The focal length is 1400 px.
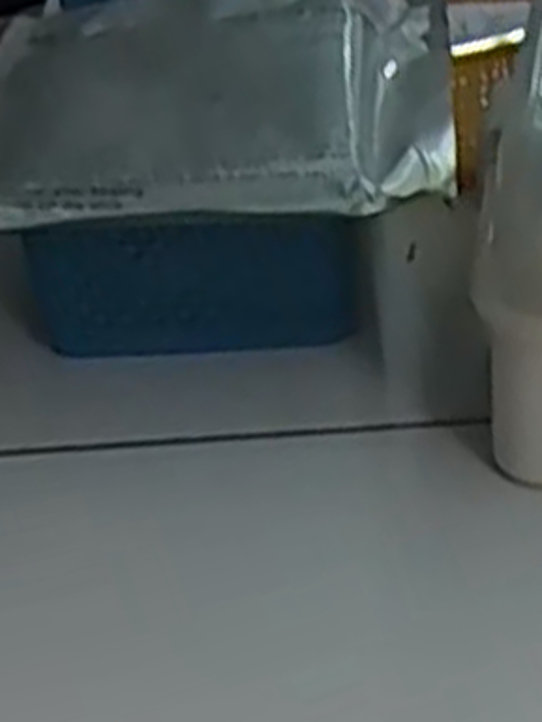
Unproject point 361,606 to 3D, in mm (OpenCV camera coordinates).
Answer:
(34, 94, 532)

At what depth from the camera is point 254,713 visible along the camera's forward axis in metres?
0.58

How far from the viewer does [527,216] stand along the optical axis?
0.46 metres

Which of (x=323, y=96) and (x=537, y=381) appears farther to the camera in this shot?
(x=323, y=96)

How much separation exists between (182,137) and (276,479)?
135mm

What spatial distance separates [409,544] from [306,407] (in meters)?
0.07

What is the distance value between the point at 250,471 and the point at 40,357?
4.29 inches

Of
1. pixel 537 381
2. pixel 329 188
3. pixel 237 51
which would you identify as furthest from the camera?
pixel 237 51

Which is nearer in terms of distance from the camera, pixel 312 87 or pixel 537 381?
pixel 537 381

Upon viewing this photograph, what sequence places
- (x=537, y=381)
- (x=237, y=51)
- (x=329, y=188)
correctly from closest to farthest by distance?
(x=537, y=381), (x=329, y=188), (x=237, y=51)

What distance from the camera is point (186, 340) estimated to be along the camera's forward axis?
0.57 m

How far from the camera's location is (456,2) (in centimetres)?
71.9

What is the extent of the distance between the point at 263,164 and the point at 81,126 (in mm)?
77

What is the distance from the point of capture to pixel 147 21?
63.9 centimetres

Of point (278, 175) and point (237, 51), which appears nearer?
point (278, 175)

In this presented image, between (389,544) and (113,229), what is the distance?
152 millimetres

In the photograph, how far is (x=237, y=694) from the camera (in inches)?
22.84

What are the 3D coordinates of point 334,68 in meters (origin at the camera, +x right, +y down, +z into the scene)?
(0.026, -0.116, 0.581)

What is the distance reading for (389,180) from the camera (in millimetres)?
517

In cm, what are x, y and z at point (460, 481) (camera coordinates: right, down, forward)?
(6.8, 4.3, 50.4)

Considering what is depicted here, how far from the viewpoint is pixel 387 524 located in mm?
519

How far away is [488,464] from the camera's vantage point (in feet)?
1.64
